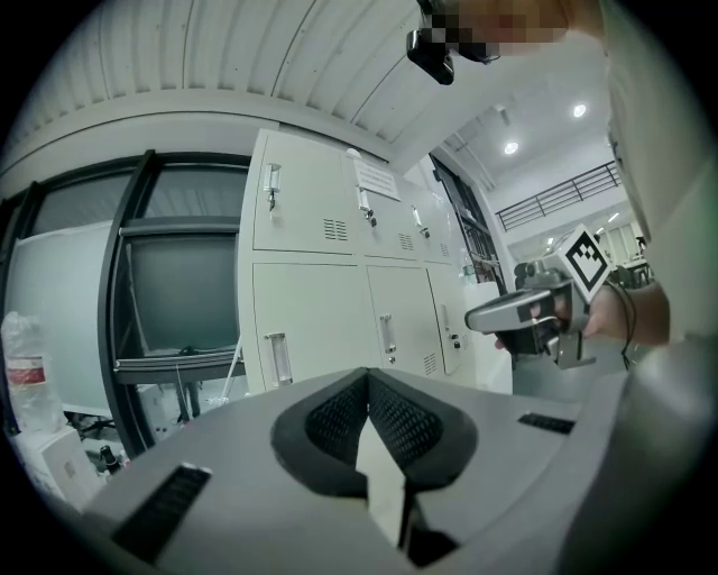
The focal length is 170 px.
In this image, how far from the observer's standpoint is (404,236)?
0.62m

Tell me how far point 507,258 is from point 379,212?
226.42 inches

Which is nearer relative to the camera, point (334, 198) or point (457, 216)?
point (334, 198)

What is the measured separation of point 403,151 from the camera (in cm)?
141.0

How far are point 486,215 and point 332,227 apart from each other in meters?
6.15

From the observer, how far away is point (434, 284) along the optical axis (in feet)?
2.16

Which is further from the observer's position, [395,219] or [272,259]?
[395,219]

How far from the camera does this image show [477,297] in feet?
2.56

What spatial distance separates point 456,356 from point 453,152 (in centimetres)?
554.6

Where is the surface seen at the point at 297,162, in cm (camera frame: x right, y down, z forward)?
(-19.4, -38.3, 43.3)

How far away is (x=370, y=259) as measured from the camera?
0.50m

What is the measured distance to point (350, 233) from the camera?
48.1 centimetres

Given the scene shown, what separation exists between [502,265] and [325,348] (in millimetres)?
5914

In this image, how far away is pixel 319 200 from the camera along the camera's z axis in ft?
1.46

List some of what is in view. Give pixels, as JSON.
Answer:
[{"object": "black-framed glass partition", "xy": [181, 293]}]

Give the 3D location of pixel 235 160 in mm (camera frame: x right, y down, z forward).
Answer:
(-1031, -1041, 1001)

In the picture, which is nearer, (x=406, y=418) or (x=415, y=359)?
(x=406, y=418)

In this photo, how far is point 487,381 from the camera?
0.71 m
